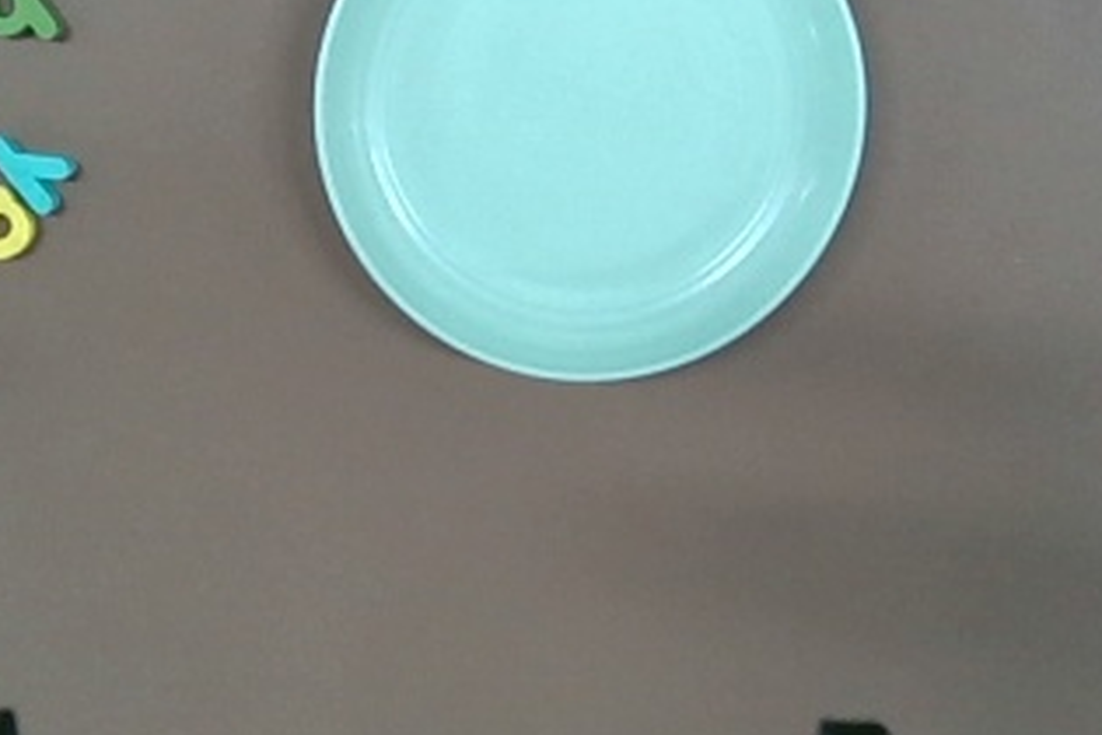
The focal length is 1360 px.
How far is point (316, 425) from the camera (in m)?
0.540
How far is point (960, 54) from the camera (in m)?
0.507
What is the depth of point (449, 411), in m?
0.538
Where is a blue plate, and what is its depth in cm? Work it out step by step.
Location: (592, 92)
Edge pixels: (316, 106), (862, 106)
Span in the image = 862 - 316 = 546 px
Actual span: about 19.7 cm
Distance = focal length * actual span / span in the image = 1360 * 19.7 / 546 = 49.1 cm
